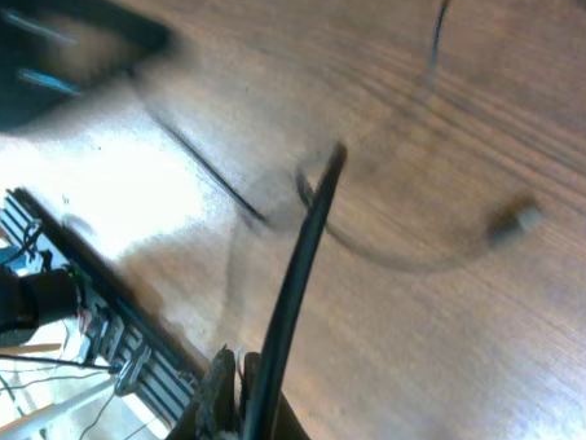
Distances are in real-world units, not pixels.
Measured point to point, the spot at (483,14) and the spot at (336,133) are 12.3 cm apart.
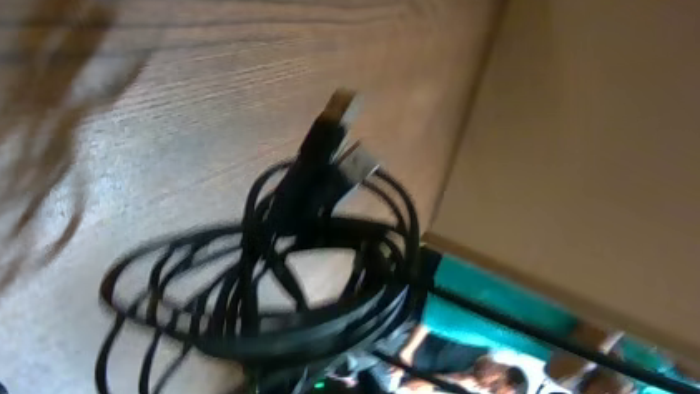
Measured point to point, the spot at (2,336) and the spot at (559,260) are 82.3 cm apart.
